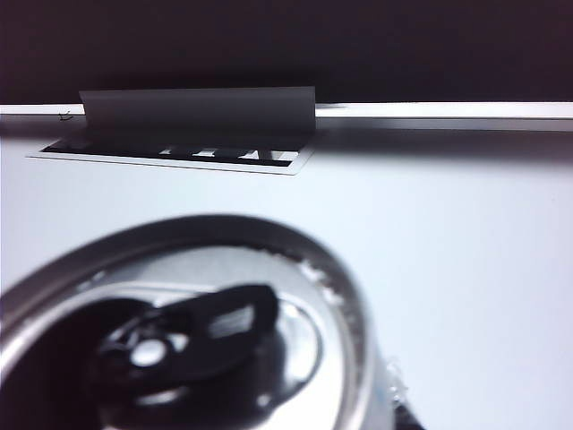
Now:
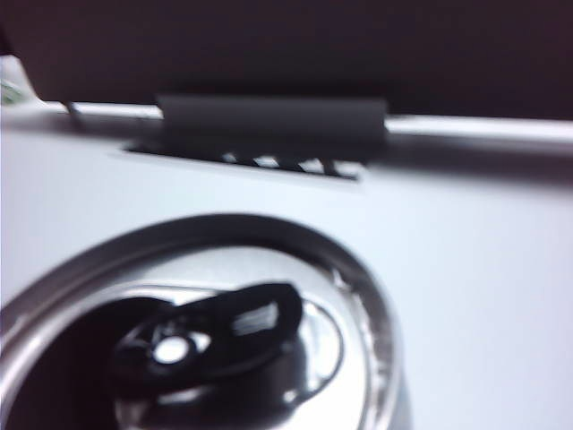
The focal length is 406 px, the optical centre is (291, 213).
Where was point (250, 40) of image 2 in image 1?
[173, 30]
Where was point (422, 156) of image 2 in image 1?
[352, 139]
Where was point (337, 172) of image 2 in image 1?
[273, 159]
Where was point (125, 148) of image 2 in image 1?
[49, 148]
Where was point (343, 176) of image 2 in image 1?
[279, 162]
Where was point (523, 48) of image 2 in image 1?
[436, 30]
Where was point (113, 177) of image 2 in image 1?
[36, 180]
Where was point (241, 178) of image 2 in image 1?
[175, 172]
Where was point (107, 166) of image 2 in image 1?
[30, 169]
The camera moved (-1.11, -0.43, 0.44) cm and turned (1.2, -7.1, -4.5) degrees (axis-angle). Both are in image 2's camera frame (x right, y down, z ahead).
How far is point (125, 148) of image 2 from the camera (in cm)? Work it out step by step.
In image 1: (49, 148)
Lens distortion: small
Corrected for the turn = (49, 148) rotated by (-1.2, 7.1, 4.5) degrees = (118, 145)
Disparity in x = 118 − 125 = -7 px, too small to triangulate
Depth ≈ 60.2 cm
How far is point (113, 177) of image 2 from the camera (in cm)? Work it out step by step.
In image 1: (36, 180)
Lens distortion: small
Corrected for the turn = (36, 180) rotated by (-1.2, 7.1, 4.5) degrees = (104, 174)
Disparity in x = 104 − 113 = -9 px, too small to triangulate
Depth ≈ 51.3 cm
